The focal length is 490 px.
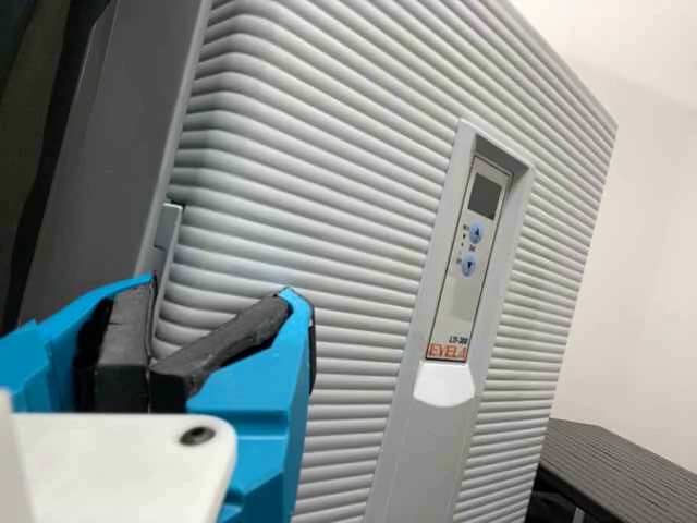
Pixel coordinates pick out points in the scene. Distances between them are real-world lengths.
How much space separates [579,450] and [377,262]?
16.56 inches

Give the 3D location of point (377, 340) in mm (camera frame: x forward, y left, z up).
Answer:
(235, -16, -39)

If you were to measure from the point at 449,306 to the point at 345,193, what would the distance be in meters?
0.098

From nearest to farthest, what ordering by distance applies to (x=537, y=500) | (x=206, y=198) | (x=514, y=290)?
(x=206, y=198) < (x=514, y=290) < (x=537, y=500)

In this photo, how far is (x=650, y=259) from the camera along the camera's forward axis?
0.835 metres

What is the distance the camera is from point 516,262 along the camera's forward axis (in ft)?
0.999

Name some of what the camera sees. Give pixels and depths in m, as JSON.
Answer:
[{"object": "narrow grey door handle", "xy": [167, 245], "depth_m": 0.185}]

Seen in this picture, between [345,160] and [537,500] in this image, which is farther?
[537,500]

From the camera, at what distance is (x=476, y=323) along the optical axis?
28.8 cm

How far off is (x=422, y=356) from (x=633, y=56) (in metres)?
0.782

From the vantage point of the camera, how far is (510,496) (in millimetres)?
346

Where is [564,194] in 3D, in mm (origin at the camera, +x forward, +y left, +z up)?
(329, -147, 43)

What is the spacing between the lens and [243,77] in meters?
0.180

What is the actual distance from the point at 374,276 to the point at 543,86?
0.545 ft

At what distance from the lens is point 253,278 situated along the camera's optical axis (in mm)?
191

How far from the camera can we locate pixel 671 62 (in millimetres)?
823

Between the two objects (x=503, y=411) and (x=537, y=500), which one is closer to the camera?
(x=503, y=411)

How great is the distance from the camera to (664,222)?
841 millimetres
